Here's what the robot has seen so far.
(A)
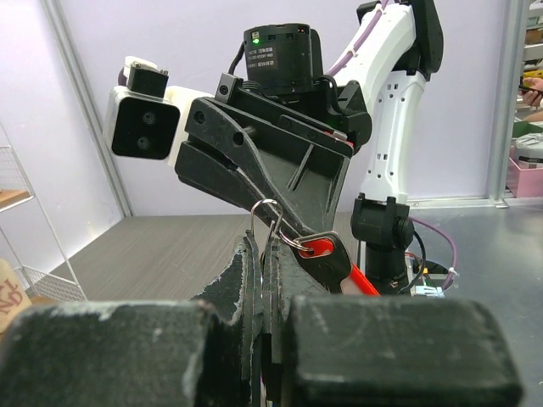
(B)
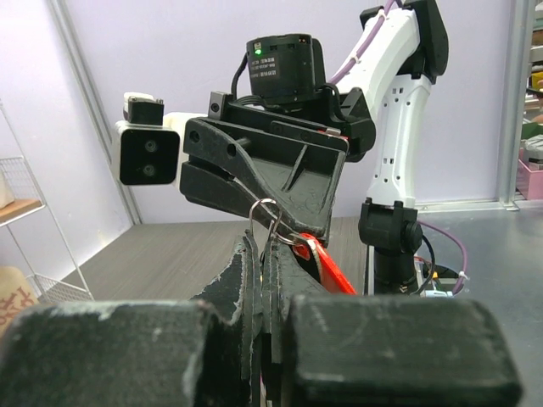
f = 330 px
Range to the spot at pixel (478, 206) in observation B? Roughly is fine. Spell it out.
Seven hundred thirty-seven millimetres.

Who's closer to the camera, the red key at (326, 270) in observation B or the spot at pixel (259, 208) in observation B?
The red key at (326, 270) in observation B.

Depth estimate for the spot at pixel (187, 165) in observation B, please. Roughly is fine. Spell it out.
Two hundred thirteen millimetres.

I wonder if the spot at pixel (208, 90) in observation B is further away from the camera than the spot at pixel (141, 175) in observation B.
Yep.

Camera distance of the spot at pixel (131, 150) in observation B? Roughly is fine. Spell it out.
Two hundred twenty-four millimetres.

